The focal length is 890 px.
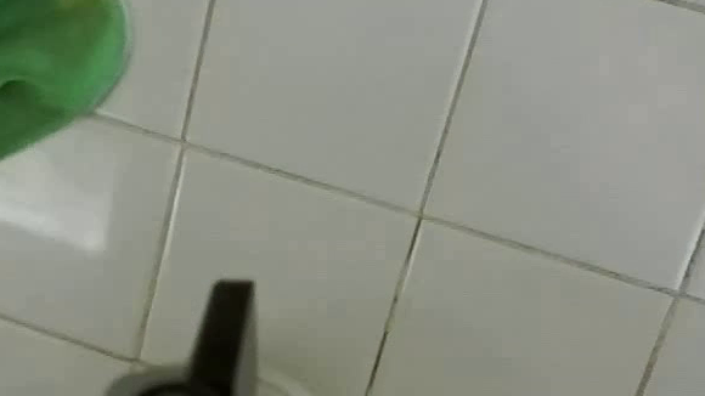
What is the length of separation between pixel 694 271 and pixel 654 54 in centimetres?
9.2

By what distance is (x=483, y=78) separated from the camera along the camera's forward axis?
1.213 ft

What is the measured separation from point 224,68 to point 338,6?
0.058 metres

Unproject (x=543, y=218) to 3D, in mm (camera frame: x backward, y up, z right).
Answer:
(-378, -9, 80)

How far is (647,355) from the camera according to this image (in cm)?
38.3

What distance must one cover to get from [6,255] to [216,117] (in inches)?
5.16

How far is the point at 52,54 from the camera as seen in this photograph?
15.39 inches

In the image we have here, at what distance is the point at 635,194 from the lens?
36.9 cm

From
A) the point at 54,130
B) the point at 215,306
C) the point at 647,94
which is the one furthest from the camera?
the point at 54,130

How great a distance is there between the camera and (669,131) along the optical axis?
361 mm

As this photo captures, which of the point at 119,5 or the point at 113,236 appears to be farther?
the point at 113,236

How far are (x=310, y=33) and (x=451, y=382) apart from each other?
6.58 inches

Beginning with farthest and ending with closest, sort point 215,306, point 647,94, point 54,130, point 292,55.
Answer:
1. point 54,130
2. point 292,55
3. point 647,94
4. point 215,306

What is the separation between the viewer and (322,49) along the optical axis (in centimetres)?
38.0

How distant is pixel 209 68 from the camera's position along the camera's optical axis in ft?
1.283

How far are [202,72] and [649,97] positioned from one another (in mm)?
188

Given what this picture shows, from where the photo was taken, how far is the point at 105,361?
433 mm

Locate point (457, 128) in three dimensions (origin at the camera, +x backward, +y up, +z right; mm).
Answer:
(-376, 29, 44)

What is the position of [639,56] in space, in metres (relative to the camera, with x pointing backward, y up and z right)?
(-0.356, 0.056, 0.113)

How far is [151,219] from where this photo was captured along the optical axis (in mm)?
412

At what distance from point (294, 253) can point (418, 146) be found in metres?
0.075

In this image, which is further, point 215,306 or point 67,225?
point 67,225

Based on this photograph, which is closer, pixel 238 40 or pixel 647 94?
pixel 647 94
